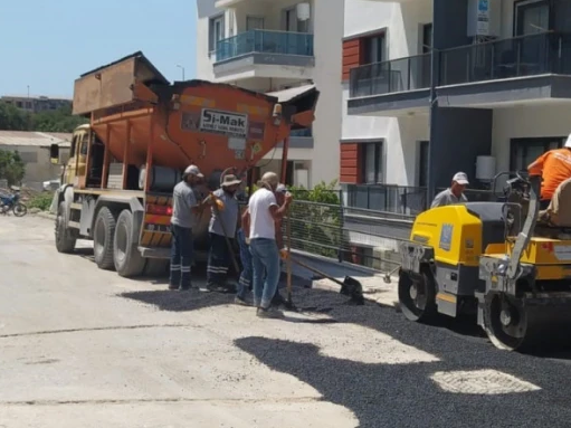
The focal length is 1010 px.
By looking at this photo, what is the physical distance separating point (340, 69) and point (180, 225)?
21882mm

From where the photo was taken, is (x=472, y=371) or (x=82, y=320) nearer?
(x=472, y=371)

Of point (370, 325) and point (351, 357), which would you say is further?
point (370, 325)

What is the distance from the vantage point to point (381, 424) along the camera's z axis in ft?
24.5

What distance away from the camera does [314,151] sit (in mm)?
36100

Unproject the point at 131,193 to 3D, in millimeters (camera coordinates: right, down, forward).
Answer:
(-2541, -332, 16701)

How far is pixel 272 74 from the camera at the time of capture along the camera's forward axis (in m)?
34.7

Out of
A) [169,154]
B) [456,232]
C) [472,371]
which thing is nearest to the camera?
[472,371]

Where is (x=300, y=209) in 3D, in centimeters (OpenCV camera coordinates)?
(28, -9, 1922)

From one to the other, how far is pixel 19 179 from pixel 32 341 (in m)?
66.1

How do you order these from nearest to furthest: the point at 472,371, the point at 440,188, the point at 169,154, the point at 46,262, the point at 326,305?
1. the point at 472,371
2. the point at 326,305
3. the point at 169,154
4. the point at 46,262
5. the point at 440,188

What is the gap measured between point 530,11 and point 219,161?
29.4 feet

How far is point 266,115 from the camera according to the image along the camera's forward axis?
16.9 metres

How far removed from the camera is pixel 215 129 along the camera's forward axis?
53.7 ft

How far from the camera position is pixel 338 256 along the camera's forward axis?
17.9 metres

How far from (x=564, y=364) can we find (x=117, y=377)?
13.6ft

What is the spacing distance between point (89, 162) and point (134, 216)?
3.34 meters

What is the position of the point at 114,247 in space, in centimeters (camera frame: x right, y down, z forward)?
(-293, 58, 1738)

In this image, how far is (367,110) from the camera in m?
25.2

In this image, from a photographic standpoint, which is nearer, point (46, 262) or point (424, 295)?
point (424, 295)

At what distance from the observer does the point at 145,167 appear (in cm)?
1646

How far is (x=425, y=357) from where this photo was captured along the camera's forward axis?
988cm

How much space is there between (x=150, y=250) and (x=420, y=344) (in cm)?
653
